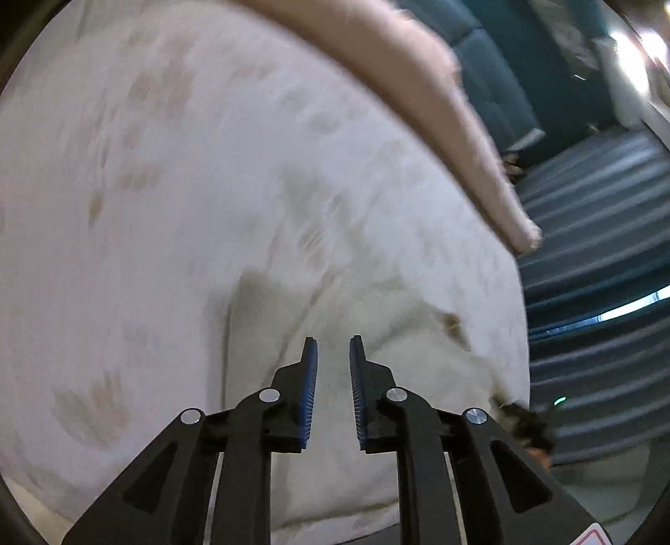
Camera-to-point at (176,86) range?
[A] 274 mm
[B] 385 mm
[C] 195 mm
C
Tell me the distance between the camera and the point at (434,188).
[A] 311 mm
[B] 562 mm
B
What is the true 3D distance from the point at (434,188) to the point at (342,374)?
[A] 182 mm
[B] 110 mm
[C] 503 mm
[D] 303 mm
C
